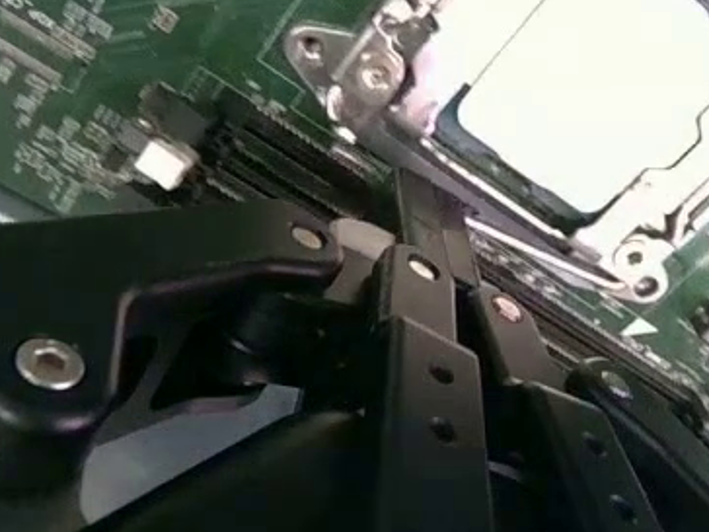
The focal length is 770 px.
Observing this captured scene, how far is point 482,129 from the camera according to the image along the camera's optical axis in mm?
150

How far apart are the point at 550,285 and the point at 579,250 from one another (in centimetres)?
1.3

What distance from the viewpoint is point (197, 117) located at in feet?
0.453

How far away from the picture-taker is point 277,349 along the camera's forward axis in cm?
10.9

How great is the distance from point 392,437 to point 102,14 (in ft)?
0.351

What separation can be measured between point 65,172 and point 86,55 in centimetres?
2.7

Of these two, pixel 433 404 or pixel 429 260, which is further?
pixel 429 260

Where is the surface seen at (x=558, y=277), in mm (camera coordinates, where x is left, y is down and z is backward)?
(-47, 3, -179)

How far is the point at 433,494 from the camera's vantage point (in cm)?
7.4

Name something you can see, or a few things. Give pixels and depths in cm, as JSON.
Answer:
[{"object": "cpu", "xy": [604, 67], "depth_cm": 14.4}, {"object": "motherboard socket", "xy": [371, 57], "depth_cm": 14.5}]

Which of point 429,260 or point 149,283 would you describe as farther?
point 429,260

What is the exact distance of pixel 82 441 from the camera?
70 mm

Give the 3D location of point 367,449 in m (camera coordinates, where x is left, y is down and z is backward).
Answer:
(-0.001, 0.019, -0.080)

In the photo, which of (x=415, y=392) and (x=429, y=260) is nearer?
(x=415, y=392)

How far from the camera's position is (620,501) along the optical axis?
0.279 ft

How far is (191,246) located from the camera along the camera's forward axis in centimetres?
9.8

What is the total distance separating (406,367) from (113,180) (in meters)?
0.098

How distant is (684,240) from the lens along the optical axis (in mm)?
169
